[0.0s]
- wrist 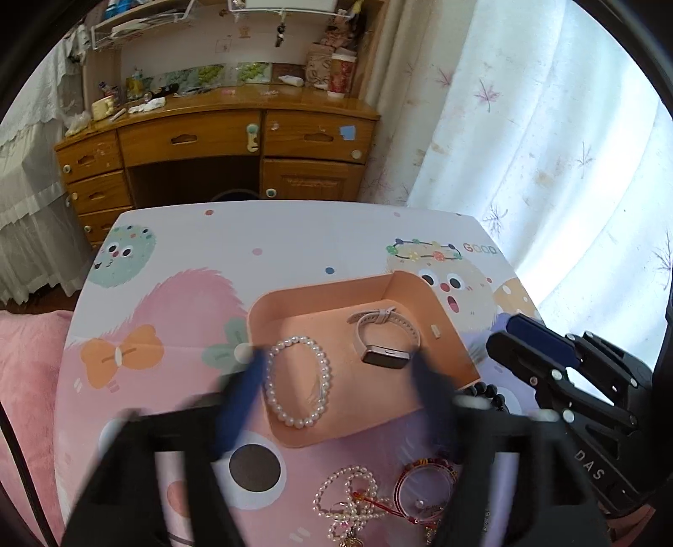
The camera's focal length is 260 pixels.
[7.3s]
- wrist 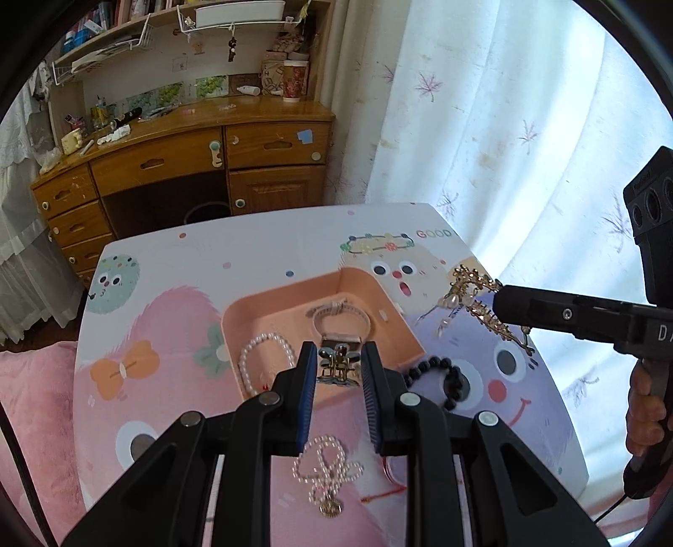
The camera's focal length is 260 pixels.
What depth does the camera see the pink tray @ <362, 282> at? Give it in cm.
30.9 centimetres
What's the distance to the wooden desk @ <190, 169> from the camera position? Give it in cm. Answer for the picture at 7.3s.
66.6 centimetres
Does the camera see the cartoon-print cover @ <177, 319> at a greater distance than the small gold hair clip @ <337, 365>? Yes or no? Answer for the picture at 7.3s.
Yes
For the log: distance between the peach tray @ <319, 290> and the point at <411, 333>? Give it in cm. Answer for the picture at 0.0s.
10.6 centimetres
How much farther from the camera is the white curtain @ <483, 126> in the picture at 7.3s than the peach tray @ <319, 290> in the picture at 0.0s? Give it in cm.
7.7 centimetres
